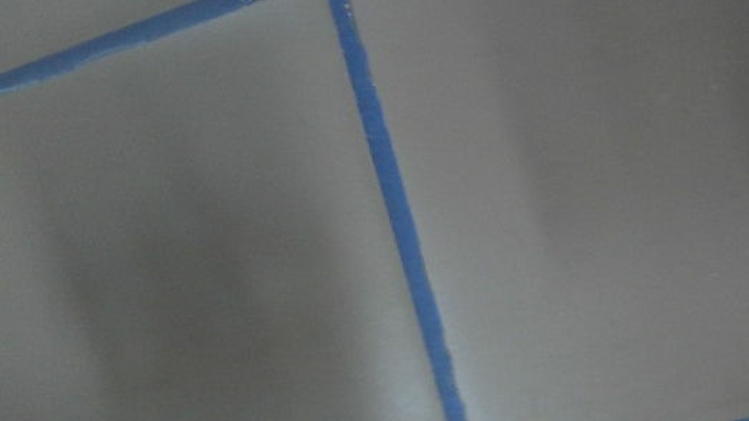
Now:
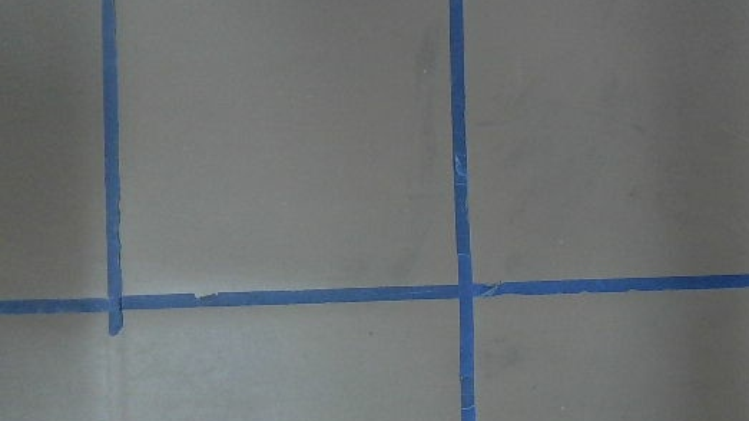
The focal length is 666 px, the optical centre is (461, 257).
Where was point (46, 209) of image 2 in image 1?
[340, 375]
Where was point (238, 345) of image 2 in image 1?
out of view
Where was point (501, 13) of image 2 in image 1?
out of view
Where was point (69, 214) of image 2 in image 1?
[375, 374]
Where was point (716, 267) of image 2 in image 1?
out of view
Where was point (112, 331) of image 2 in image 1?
out of view
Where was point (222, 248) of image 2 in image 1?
[622, 375]
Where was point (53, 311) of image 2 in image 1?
out of view
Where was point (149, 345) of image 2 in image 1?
out of view
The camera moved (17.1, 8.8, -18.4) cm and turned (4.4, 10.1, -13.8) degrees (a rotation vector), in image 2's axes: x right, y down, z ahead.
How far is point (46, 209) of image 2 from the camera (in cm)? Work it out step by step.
Same point in image 1: (340, 375)
Lens distortion: small
With the camera's turn undone = (340, 375) rotated by (-4.4, -10.1, 13.8) degrees = (178, 387)
Shift in y = 387 − 209 = 178 px
Pixels from centre = 387 − 257 = 130 px
Depth = (focal length × move down − pixels from centre × move ahead) / shift = (666 × 8.8 − 130 × (-18.4)) / 178 = (5860.8 − (-2392)) / 178 = 8252.8 / 178 = 46.4 cm
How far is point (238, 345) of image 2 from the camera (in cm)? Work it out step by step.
Same point in image 1: out of view, so can't triangulate
Depth by eye ≈ 47.1 cm
